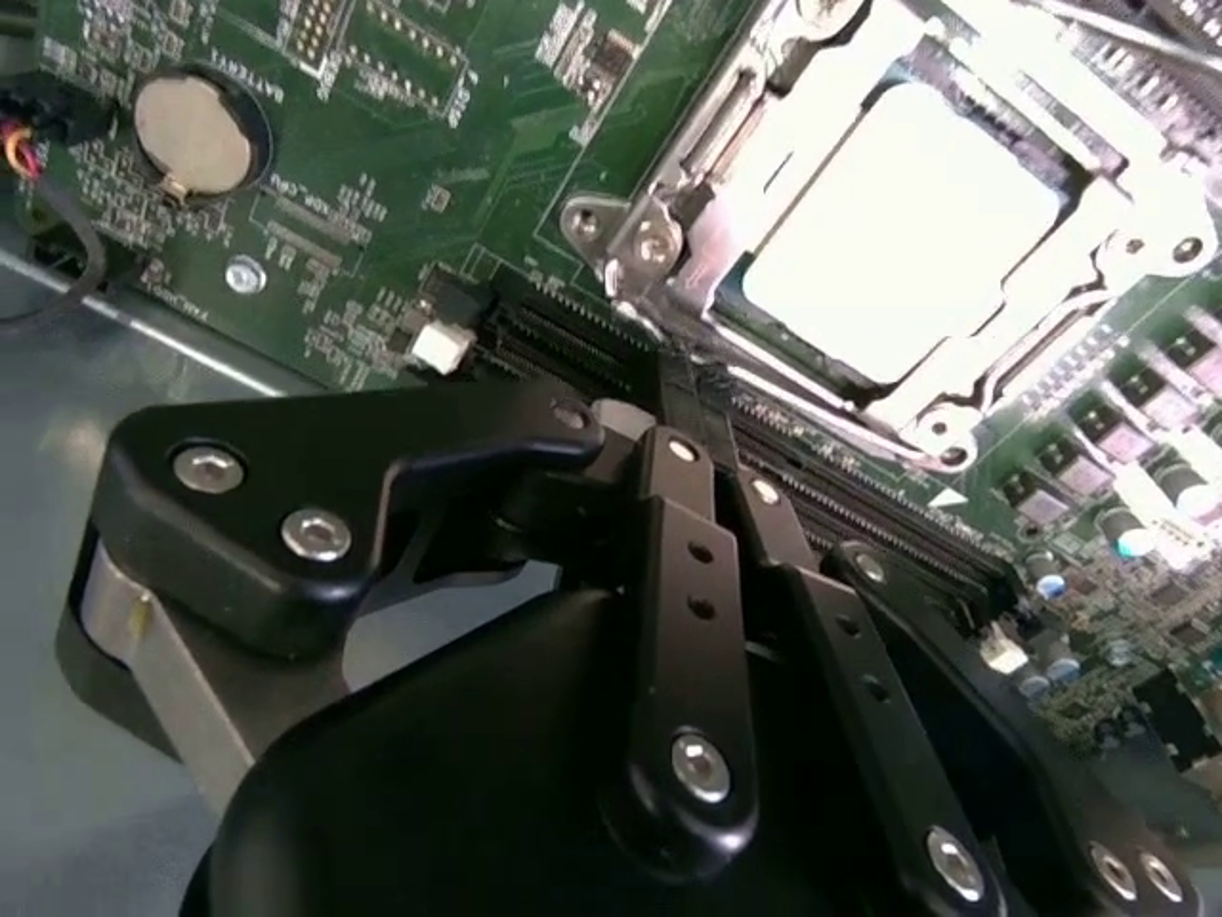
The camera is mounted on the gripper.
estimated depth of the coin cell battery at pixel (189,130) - 13 centimetres
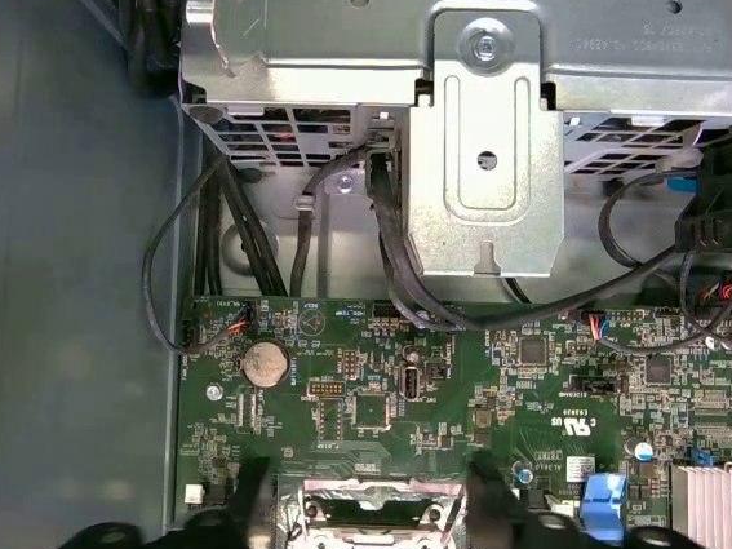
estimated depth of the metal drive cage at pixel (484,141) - 16 centimetres
